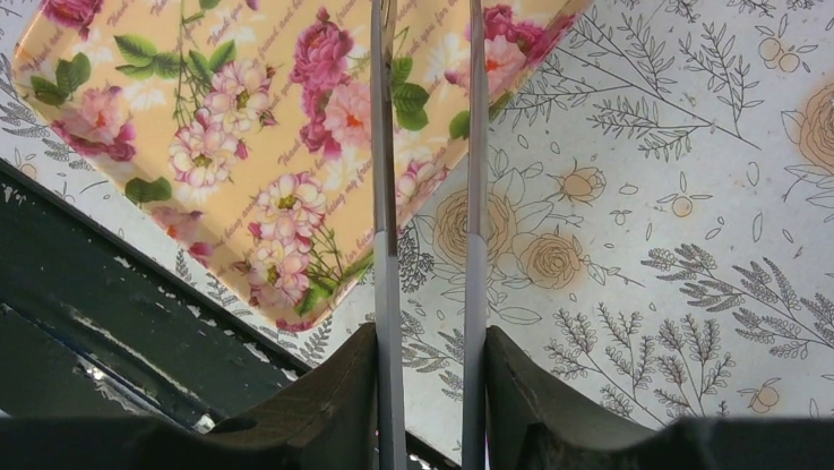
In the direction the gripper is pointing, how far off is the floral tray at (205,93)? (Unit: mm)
Around 150 millimeters to go.
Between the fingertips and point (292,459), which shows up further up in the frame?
The fingertips are further up in the frame.
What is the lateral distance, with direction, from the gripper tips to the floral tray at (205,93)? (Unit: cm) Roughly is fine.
Probably 12 centimeters left.
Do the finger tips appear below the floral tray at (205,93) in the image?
Yes.
